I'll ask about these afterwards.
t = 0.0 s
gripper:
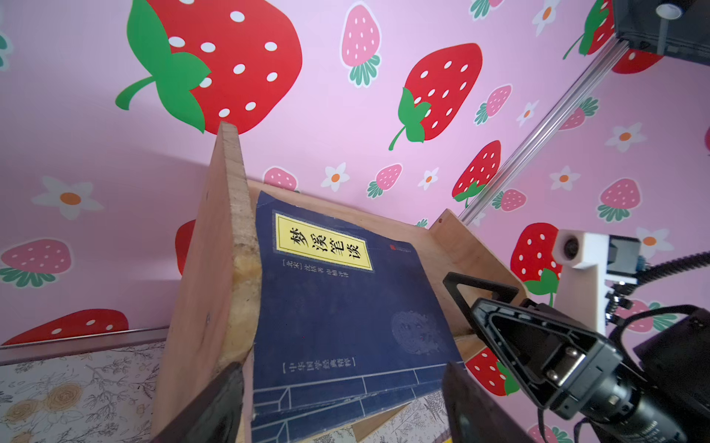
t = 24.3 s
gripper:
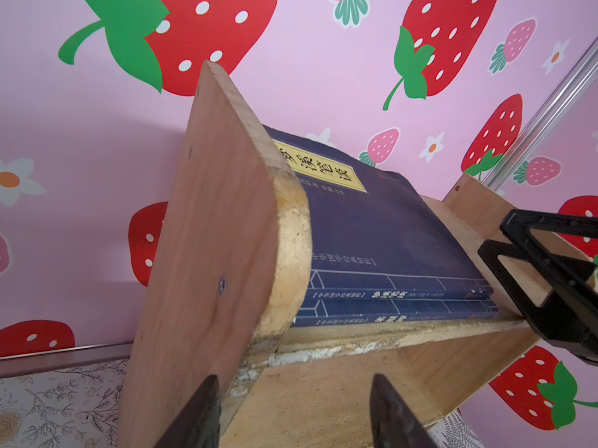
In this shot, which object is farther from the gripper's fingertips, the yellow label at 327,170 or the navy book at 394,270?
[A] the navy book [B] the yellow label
B
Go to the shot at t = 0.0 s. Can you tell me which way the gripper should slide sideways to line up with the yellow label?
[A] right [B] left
B
